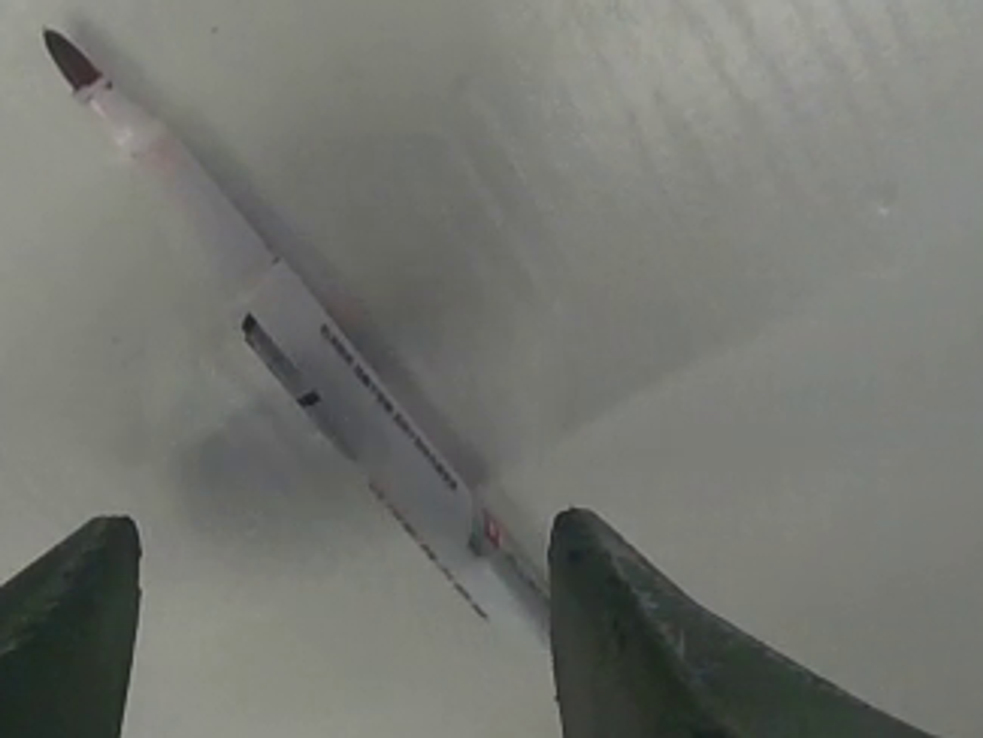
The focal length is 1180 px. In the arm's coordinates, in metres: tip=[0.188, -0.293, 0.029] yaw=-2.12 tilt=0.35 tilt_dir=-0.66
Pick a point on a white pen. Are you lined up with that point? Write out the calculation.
White pen: pixel (282, 319)
Where the gripper would land: (343, 469)
Offset right in the picture ≈ -0.007 m
Offset up in the picture ≈ 0.025 m
Picture right, in the arm's axes = (cos(yaw), sin(yaw)) = (cos(-2.12), sin(-2.12)) = (-0.522, -0.853)
Picture up, in the arm's axes = (-sin(yaw), cos(yaw)) = (0.853, -0.522)
Move = offset right × picture right + offset up × picture up = -0.007 × (-0.522, -0.853) + 0.025 × (0.853, -0.522) = (0.025, -0.007) m
Goal = tip + move = (0.188, -0.293) + (0.025, -0.007) = (0.213, -0.300) m
Distance to move = √(0.025² + (-0.007)²) = 0.026 m
Lined up (within 0.02 m)? 0.026 ≥ 0.02, so no
